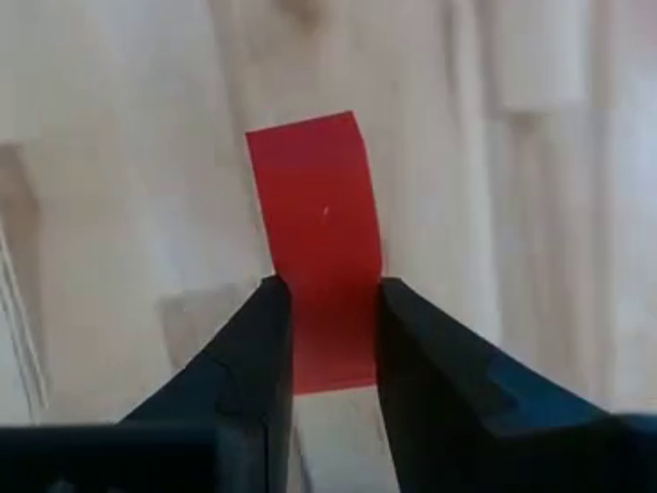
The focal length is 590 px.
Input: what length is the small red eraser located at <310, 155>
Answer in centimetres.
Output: It comes to about 4.6 cm.
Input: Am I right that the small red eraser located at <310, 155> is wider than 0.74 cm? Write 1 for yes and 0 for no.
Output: 1
